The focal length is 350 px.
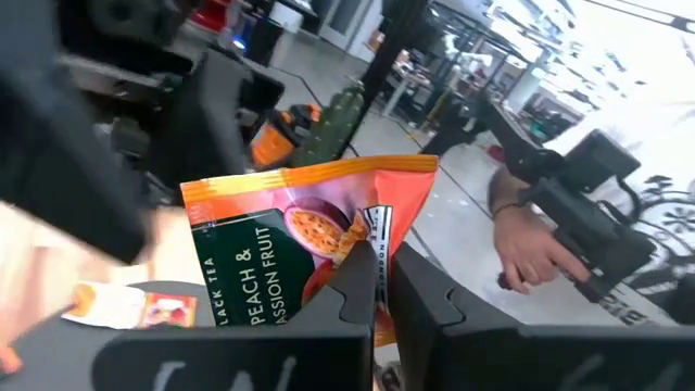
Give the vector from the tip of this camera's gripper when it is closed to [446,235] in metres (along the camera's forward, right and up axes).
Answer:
(3.222, 0.904, -0.325)

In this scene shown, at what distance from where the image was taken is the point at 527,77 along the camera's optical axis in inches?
163.80

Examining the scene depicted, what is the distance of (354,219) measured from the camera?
10.5 cm

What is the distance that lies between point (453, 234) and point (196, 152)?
11.385 ft

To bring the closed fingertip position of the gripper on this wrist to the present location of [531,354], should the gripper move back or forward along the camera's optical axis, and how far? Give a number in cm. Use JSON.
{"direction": "back", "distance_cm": 7.4}

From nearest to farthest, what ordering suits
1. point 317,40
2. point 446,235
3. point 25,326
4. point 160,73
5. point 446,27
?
point 160,73, point 25,326, point 446,235, point 446,27, point 317,40

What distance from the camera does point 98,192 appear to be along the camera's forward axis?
0.08 metres

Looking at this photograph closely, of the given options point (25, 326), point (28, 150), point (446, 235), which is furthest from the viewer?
point (446, 235)

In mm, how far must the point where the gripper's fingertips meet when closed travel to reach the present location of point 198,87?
97

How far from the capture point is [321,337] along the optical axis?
0.04m

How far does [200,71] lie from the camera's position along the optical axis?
140 mm

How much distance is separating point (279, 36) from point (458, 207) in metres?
2.81

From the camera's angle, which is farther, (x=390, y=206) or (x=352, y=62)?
(x=352, y=62)

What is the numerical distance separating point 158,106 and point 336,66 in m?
5.83

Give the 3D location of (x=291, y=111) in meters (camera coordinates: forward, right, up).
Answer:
(2.340, -0.391, 0.583)

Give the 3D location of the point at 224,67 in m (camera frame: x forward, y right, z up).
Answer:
(0.149, -0.054, 0.056)

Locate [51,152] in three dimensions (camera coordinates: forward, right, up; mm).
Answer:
(83, -71, 11)

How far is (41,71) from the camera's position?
87 millimetres

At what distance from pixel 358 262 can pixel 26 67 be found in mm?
94

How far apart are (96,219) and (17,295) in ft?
1.67

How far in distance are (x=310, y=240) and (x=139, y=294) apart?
50.7 centimetres

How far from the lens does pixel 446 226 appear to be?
3.49m

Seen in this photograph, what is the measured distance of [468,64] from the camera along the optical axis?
4.70 meters

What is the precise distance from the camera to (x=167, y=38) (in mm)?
144

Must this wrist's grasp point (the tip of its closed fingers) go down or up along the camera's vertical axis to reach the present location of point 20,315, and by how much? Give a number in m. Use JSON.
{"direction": "down", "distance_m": 0.121}

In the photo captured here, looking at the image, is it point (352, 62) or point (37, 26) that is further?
point (352, 62)

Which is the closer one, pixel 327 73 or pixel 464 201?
pixel 464 201
